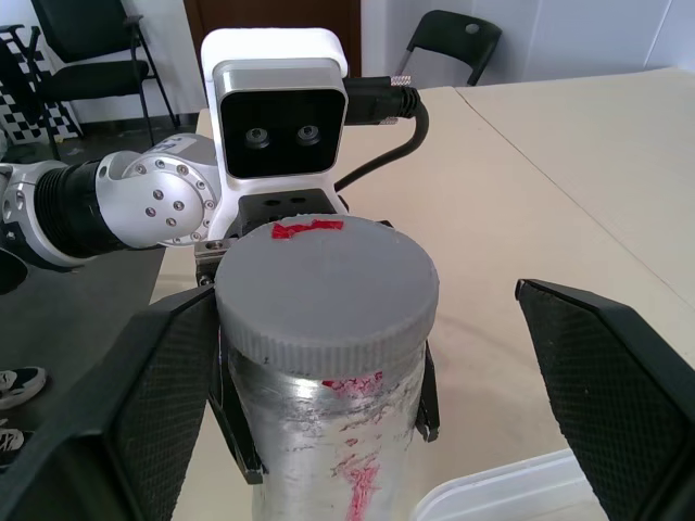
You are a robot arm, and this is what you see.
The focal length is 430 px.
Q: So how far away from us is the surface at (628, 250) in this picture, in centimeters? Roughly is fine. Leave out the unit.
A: 37
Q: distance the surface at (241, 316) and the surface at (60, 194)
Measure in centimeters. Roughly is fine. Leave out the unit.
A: 21
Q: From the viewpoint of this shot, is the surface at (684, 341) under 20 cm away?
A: nope
